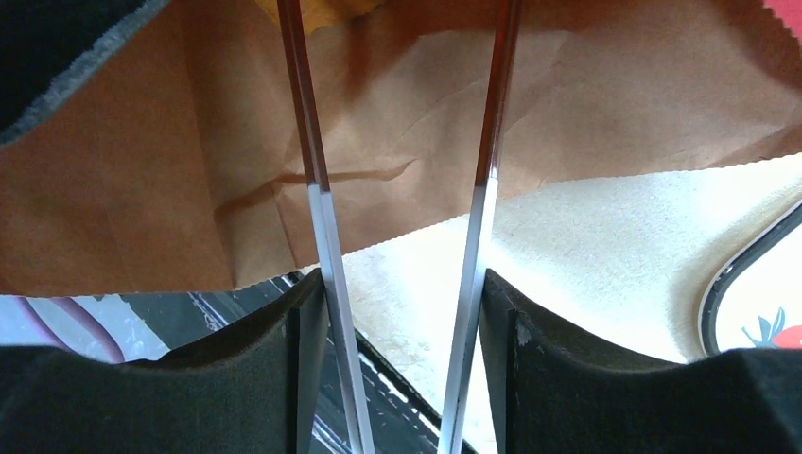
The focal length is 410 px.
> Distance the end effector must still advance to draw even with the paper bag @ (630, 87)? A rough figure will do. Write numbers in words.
eight centimetres
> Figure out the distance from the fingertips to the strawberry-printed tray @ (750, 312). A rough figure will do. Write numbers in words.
nineteen centimetres
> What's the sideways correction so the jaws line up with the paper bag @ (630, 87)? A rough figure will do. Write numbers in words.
right: ten centimetres
